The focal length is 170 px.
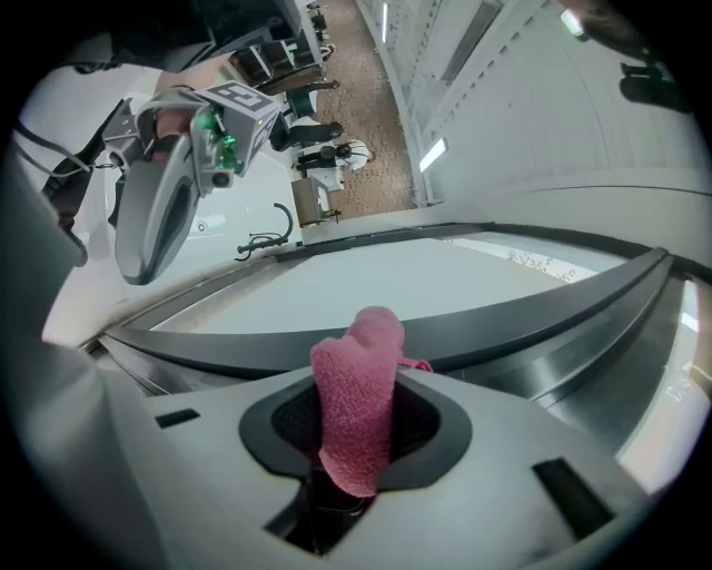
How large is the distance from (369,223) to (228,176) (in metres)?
2.366

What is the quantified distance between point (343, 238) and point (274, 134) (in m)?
1.561

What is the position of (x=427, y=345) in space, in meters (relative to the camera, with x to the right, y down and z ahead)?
(0.058, 0.055, 0.126)

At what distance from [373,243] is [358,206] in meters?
2.125

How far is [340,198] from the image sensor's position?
3.349 meters

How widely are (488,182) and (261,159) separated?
7.533 feet

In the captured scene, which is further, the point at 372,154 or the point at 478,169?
the point at 372,154

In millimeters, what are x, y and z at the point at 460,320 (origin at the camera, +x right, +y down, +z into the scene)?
(100, 40, 145)

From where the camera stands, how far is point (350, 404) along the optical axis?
72 millimetres

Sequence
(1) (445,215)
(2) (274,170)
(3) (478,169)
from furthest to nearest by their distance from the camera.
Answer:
(1) (445,215)
(3) (478,169)
(2) (274,170)

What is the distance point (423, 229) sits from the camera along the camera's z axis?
5.104ft

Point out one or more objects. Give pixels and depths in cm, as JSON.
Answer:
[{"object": "pink cloth", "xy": [358, 402], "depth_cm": 7.2}]

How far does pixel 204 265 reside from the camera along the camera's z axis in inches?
22.18

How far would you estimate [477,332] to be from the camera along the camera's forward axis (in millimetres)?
124

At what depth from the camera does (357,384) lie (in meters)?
0.075

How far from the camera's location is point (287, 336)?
17.2cm

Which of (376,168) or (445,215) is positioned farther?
(376,168)

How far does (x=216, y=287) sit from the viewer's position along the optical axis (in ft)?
3.077
